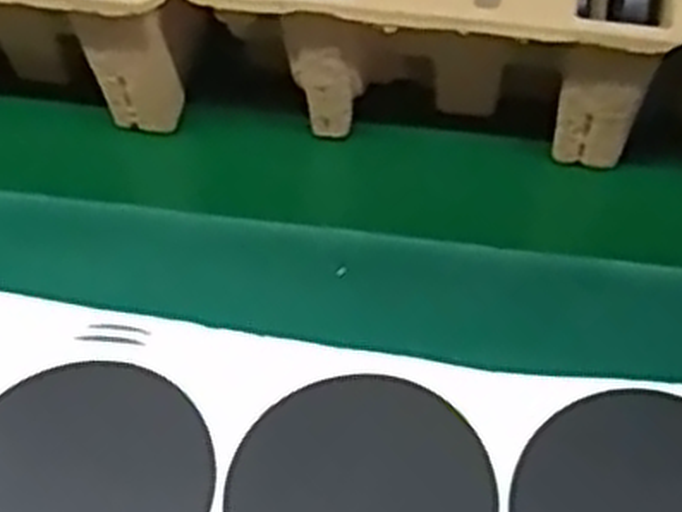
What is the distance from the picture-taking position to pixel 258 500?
397 mm

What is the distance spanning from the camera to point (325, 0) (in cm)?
48.3

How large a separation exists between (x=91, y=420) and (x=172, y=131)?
0.212 m

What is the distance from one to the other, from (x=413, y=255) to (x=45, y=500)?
0.210m

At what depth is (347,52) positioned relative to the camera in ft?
1.704

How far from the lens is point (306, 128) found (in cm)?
57.6

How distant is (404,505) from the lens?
1.288 ft

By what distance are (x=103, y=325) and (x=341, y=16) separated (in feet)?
0.551

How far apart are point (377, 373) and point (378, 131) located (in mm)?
197

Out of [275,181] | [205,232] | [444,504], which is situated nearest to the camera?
[444,504]

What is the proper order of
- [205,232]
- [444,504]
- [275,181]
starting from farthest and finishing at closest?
[275,181]
[205,232]
[444,504]

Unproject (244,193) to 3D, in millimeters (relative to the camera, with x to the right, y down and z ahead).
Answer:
(-51, -34, 594)

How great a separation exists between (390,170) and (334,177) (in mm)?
30

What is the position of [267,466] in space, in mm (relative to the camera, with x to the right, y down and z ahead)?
(-27, 76, 403)

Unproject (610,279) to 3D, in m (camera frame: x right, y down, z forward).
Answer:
(0.125, 0.011, 0.514)

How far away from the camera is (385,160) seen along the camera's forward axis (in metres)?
0.587

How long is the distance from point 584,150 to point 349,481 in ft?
0.774

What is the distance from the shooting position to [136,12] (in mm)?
492

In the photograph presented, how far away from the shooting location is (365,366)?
1.393 feet

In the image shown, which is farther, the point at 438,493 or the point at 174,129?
the point at 174,129

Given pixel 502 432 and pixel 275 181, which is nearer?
pixel 502 432

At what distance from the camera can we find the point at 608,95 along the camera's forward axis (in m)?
0.508

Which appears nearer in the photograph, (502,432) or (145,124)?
(502,432)
